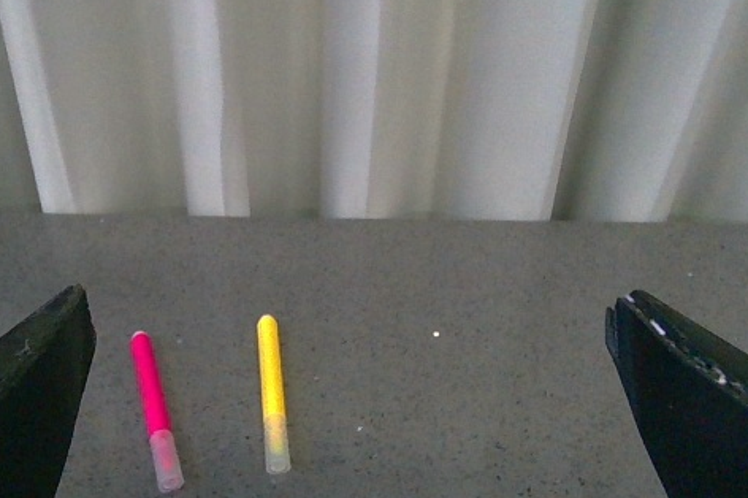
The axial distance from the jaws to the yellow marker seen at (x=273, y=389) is 22 cm.
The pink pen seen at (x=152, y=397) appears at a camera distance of 43 cm.
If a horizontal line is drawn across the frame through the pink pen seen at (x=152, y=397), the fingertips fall above it.
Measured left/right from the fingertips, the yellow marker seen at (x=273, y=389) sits 2 cm left.
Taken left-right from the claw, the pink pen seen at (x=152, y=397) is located 10 cm left.
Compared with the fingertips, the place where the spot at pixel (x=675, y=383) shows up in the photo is lower.
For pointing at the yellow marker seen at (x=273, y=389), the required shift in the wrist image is down.
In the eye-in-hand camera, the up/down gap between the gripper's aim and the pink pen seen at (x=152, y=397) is 28 cm down.
